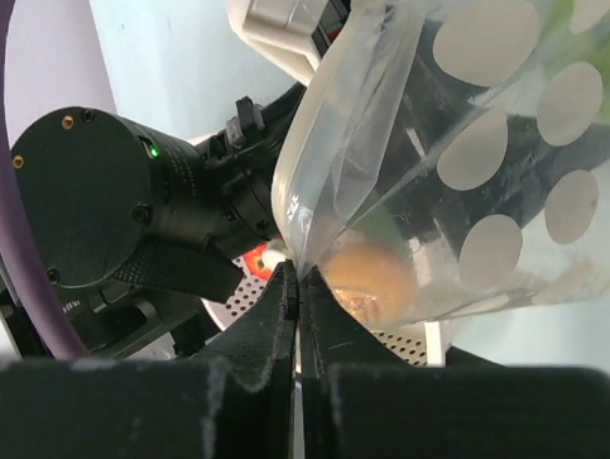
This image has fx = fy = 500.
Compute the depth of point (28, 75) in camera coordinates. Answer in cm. about 79.5 cm
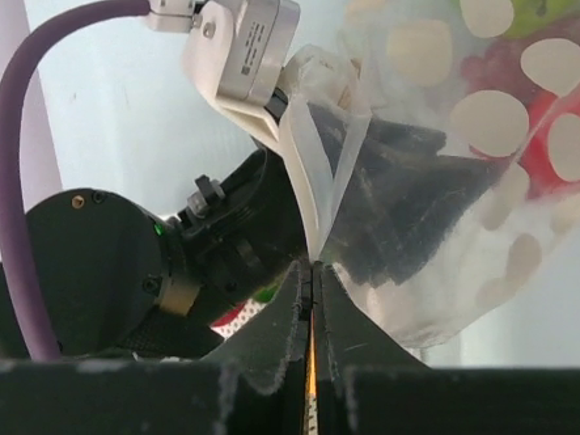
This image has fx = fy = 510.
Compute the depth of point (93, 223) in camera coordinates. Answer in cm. about 20.2 cm
